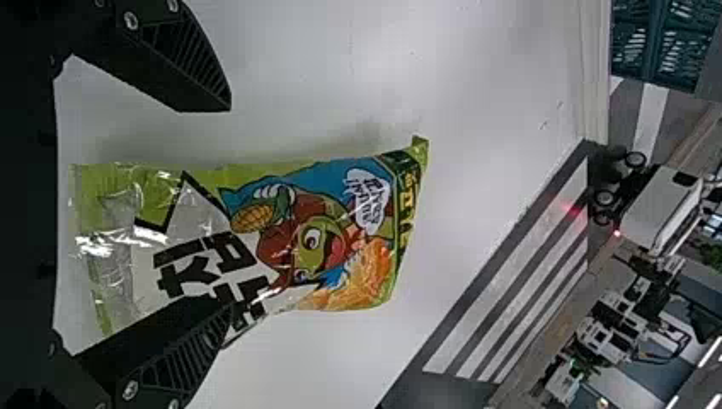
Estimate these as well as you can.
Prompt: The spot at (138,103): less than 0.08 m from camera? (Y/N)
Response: N.

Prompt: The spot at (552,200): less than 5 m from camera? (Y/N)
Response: Y.

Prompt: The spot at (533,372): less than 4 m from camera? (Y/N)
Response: N.

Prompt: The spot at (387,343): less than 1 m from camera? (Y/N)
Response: Y.

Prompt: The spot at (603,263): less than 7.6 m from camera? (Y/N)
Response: Y.

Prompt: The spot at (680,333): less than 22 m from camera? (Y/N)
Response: Y.

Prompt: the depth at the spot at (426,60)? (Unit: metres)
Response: 0.31 m.

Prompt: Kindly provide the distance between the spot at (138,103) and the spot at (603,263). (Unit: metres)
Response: 6.74 m.

